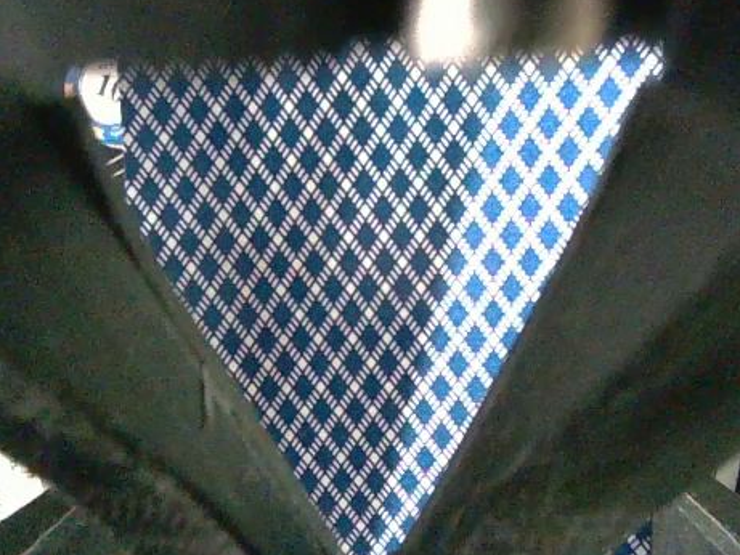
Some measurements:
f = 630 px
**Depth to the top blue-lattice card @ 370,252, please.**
about 7.3 cm

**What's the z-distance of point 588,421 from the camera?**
about 3.6 cm

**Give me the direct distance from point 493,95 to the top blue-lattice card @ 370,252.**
about 2.2 cm

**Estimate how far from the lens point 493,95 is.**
about 6.8 cm

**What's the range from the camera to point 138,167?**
about 7.4 cm

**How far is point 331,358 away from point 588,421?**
about 4.3 cm

